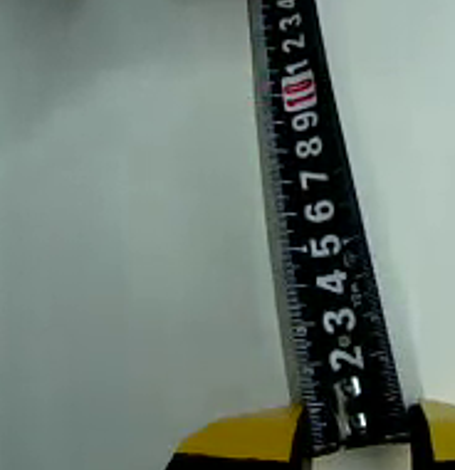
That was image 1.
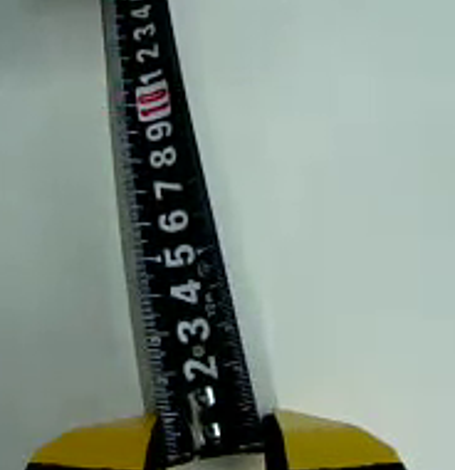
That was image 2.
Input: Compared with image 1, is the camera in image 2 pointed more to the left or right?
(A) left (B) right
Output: (B) right
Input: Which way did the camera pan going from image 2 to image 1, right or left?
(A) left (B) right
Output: (A) left
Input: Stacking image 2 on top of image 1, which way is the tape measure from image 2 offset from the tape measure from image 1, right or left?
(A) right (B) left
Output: (B) left
